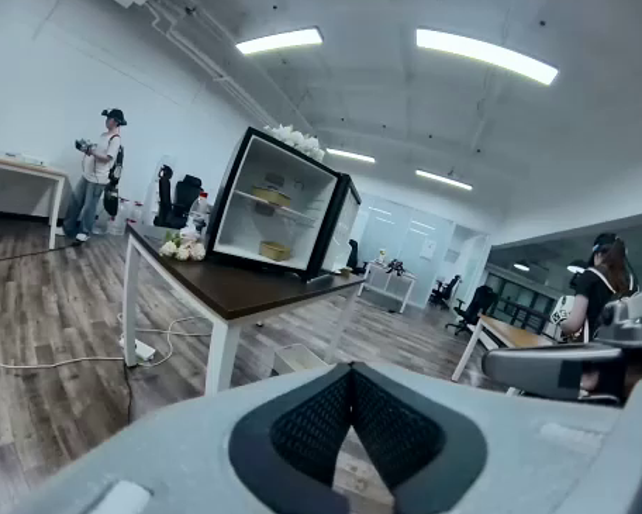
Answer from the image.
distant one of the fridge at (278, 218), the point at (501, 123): The point at (501, 123)
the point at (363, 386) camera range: 0.09 metres
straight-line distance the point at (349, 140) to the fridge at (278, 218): 5.06 metres
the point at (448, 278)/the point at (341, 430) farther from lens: The point at (448, 278)
